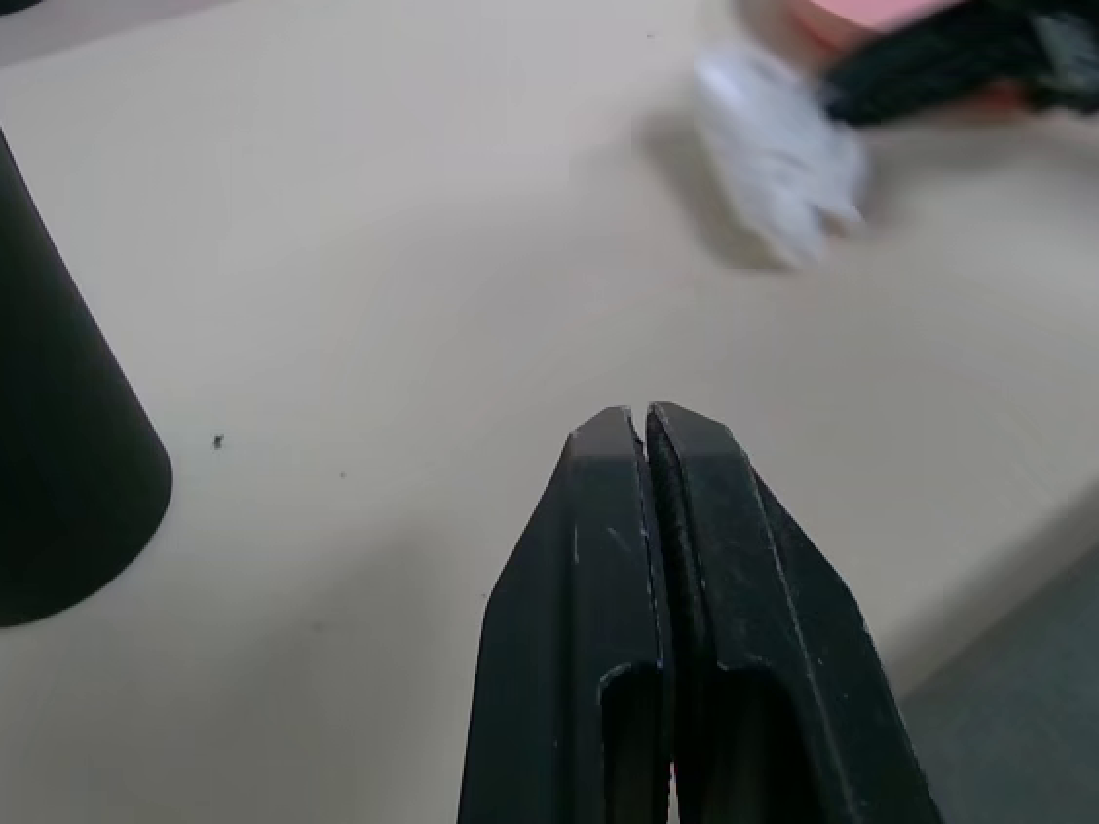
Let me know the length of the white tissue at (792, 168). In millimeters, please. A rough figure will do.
It measures roughly 78 mm.
